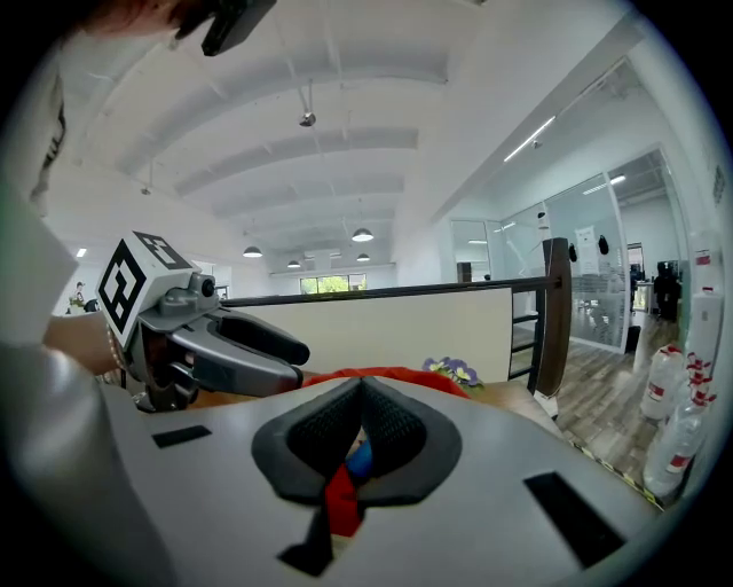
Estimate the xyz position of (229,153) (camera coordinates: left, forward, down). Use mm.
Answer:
(2535, 2213, -2573)

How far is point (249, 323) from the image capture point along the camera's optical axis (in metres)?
0.157

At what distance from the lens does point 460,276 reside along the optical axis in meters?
2.160

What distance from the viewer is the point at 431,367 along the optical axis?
313 millimetres

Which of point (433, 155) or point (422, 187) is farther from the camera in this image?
point (422, 187)

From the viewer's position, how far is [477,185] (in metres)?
1.659

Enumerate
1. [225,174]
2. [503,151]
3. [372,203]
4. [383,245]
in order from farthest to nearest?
[383,245]
[372,203]
[225,174]
[503,151]

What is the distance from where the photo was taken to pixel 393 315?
2.305 feet

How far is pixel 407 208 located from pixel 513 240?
2532 millimetres

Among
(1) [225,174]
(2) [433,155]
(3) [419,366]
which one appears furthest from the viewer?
(1) [225,174]

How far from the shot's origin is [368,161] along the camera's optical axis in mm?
3057

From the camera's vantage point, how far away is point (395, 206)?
4.695 m

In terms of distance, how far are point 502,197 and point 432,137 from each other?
2.011 meters

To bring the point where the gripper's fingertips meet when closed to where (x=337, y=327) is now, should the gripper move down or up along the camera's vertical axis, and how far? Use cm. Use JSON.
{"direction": "down", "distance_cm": 9.9}

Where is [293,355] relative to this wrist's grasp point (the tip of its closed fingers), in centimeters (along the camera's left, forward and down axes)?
(6.7, 6.0, 1.5)

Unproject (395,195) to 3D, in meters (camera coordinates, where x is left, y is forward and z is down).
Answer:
(-0.813, 4.190, -2.501)

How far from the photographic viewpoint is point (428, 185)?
2594 mm

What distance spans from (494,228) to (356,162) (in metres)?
3.297

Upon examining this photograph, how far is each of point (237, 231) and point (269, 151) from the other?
10.373 feet

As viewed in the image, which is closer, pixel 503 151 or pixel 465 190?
pixel 503 151

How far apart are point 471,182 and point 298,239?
5466 mm

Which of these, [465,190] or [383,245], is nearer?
[465,190]

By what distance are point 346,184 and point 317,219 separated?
5.349 ft

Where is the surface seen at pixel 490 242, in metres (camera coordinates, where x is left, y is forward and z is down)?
(-2.758, 3.228, -1.047)

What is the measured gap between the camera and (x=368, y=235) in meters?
3.995

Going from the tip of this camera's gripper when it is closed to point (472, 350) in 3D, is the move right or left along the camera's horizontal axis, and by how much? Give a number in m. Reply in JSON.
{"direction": "right", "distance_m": 0.504}

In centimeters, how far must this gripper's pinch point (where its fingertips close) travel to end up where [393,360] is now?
65.2
